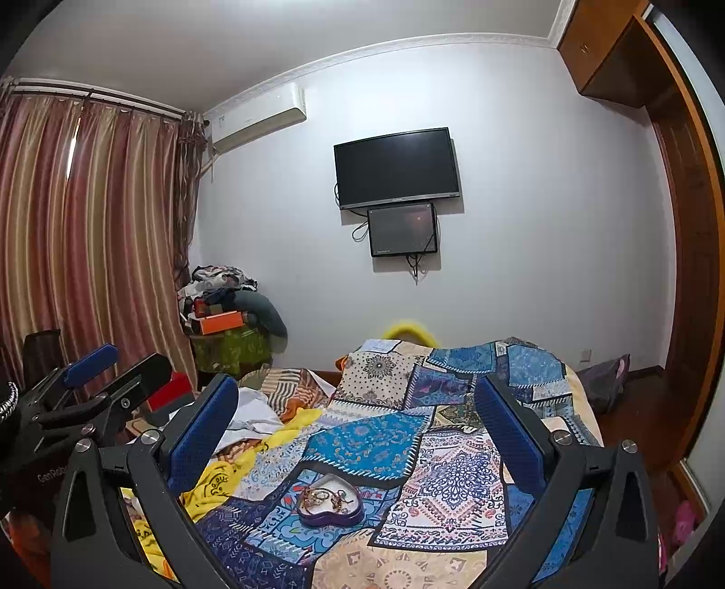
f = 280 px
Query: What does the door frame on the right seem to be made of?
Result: It seems to be made of brown wood.
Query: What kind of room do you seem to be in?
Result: I seem to be in a bedroom.
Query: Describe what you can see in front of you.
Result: Between my dark gripper jaws with blue pads is a patterned patchwork cover, with a small open container of jewellery-like items on it. Behind it is a pale wall with two dark screens, one above the other, and an air conditioner higher up. Striped curtains hang on the left beside a pile of belongings, and there is brown woodwork on the right.
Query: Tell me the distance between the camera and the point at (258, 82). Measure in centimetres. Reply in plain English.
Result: Depth: 174 cm.
